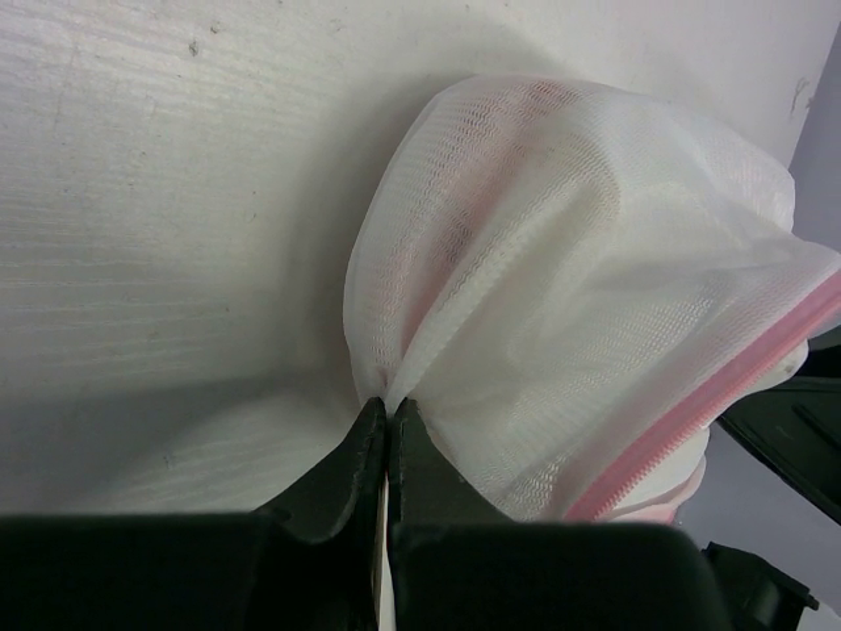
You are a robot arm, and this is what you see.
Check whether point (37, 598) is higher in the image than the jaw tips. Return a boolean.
False
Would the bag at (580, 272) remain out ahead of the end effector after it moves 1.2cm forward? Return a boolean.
True
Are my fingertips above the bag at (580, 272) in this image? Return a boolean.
False
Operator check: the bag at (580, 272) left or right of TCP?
right
